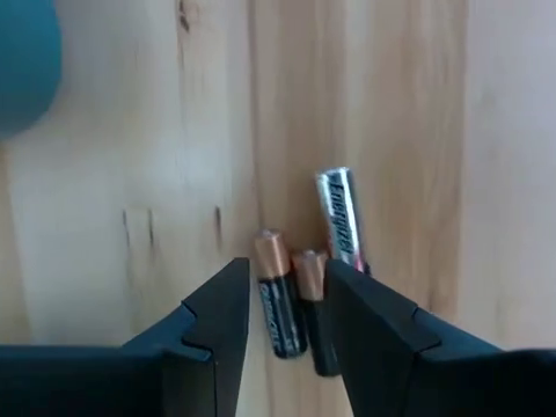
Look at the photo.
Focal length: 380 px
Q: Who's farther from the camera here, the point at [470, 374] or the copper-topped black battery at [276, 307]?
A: the copper-topped black battery at [276, 307]
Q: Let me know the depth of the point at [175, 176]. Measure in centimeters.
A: approx. 14.0 cm
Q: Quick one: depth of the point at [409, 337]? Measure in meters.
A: approx. 0.064 m
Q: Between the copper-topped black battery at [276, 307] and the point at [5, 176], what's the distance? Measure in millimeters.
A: approx. 114 mm
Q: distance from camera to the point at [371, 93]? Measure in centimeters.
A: approx. 13.9 cm
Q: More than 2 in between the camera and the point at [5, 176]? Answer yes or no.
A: yes
